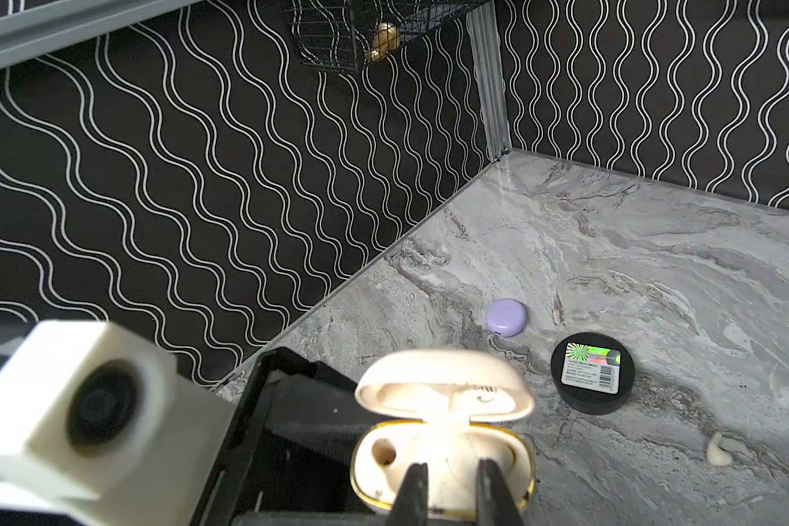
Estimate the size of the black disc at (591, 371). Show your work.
Real size: about 8.3 cm
Edges: (576, 409), (606, 336)
Apparent size = sqrt((606 - 576)^2 + (409 - 336)^2) = 79 px
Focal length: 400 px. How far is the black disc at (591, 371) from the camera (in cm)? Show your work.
Distance from the camera = focal length * real size / apparent size = 400 * 8.3 / 79 = 42.0 cm
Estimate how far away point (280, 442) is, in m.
0.150
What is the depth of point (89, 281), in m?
0.439
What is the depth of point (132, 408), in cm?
10.8
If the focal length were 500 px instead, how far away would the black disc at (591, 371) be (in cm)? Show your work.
Distance from the camera = focal length * real size / apparent size = 500 * 8.3 / 79 = 52.5 cm
